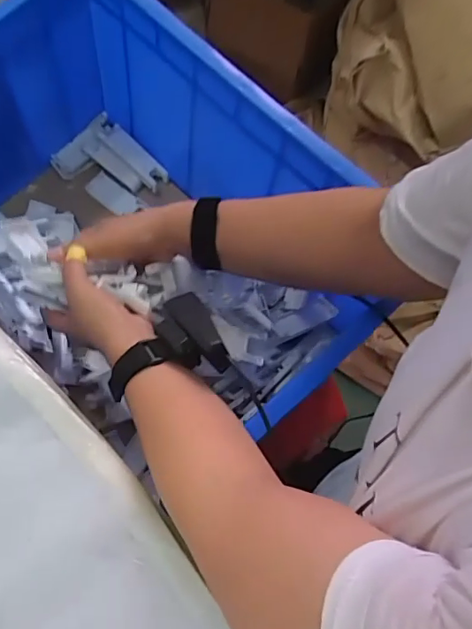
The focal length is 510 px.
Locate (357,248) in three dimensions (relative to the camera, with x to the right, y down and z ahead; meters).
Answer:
(0.092, -0.045, 0.465)

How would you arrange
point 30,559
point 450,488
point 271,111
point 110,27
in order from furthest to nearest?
point 110,27 > point 271,111 > point 30,559 > point 450,488

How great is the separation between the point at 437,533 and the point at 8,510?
276 millimetres

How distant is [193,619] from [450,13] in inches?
39.90

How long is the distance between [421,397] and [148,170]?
1.923 feet

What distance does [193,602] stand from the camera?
0.322m

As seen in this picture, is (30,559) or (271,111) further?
(271,111)

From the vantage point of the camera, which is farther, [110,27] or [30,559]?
[110,27]

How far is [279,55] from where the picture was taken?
1.244 meters

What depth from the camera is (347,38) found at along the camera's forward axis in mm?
1231

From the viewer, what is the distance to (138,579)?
323 mm

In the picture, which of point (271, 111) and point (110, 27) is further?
point (110, 27)

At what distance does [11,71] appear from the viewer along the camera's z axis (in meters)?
0.620

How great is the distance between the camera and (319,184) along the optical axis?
1.859 feet

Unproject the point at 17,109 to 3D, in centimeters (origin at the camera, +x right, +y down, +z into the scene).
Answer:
(-29.1, -25.4, 67.8)

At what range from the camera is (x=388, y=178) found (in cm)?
123.1

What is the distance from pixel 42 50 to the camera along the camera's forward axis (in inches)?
24.81

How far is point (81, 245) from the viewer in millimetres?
475

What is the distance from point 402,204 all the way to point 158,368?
0.680ft

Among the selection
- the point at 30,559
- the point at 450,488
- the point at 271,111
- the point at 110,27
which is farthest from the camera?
the point at 110,27

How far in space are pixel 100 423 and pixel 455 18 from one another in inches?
33.86

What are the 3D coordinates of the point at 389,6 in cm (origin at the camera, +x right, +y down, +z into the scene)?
(27.1, -57.3, 121.3)

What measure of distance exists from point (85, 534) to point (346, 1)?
48.50 inches
